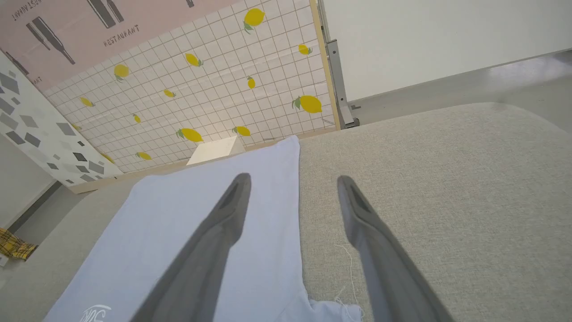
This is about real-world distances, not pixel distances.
Measure how far the point at (60,108) and the point at (468,53) are from each other. Answer in a sentence. Answer: The point at (60,108) and the point at (468,53) sit about 182.5 centimetres from each other.
Which one is more distant from the lens: the point at (468,53) or the point at (444,169)? Answer in a sentence. Answer: Looking at the point at (468,53) and the point at (444,169), the one further back is the point at (468,53).
Tell me which of the point at (464,147) and the point at (66,188) is more distant from the lens. Answer in a sentence. Answer: Ranking the point at (464,147) and the point at (66,188) by depth, the farther comes out as the point at (66,188).
Report the depth value at the point at (60,108). Answer in a sentence. Answer: Seen from the camera, the point at (60,108) lies at a depth of 98.1 centimetres.
distance from camera to the point at (342,17)? Answer in a sentence. Answer: Seen from the camera, the point at (342,17) lies at a depth of 83.7 centimetres.
In this picture, how far from the camera is the point at (153,270)? Answer in a sentence. Answer: The image puts the point at (153,270) at a depth of 30.7 centimetres.
